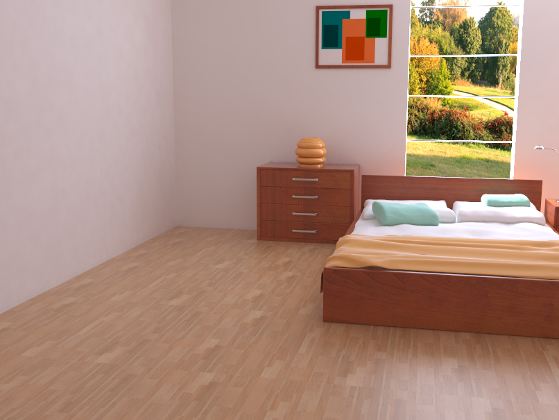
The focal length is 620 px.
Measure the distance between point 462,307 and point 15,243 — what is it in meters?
2.47

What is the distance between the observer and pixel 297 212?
5.09 meters

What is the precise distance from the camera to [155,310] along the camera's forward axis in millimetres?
3474

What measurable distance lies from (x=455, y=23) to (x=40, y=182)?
16.5 feet

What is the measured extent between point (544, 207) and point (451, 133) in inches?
88.8

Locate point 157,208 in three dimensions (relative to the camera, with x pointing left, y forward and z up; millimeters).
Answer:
(1050, 5371, 13)

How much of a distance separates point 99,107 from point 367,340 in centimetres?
255

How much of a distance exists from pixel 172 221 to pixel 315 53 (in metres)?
1.99

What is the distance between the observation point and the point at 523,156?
4.99 m

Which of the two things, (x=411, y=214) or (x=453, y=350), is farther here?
(x=411, y=214)

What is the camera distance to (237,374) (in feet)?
8.72

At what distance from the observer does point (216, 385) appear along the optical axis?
8.39 ft

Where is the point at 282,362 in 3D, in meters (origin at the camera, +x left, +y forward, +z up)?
(-0.02, 2.78, -0.68)

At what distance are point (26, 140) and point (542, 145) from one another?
12.6 feet

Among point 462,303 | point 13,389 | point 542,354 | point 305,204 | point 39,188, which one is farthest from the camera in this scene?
point 305,204

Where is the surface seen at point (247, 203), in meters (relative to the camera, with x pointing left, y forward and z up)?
(0.28, 5.60, 0.06)

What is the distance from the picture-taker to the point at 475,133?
7.03m

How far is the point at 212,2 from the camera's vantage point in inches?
211

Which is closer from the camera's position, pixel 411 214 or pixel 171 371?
pixel 171 371

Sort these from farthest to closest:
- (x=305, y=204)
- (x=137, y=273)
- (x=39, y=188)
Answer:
(x=305, y=204), (x=137, y=273), (x=39, y=188)

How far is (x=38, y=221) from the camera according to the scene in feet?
12.2

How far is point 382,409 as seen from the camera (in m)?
2.34

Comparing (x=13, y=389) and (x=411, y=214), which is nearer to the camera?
(x=13, y=389)
